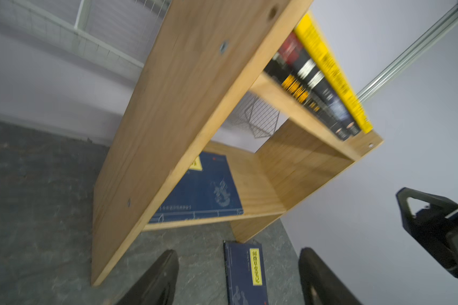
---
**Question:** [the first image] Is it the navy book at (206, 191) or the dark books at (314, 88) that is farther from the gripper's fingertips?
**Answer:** the navy book

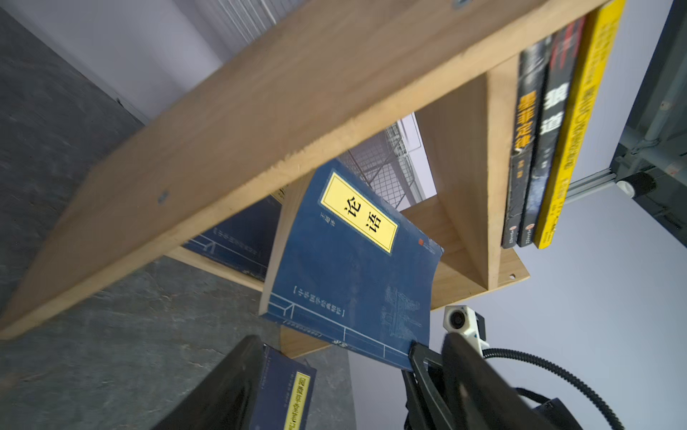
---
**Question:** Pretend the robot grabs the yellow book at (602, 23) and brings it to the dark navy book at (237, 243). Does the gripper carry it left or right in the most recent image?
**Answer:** left

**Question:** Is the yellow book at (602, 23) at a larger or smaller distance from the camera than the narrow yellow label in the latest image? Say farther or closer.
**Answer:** closer

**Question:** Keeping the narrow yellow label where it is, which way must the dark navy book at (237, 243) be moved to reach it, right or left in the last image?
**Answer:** right

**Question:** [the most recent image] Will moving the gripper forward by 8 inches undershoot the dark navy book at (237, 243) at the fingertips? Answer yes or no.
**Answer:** no

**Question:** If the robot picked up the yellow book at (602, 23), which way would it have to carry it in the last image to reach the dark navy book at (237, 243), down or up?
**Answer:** down

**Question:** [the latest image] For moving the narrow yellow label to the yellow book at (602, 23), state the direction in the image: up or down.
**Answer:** up

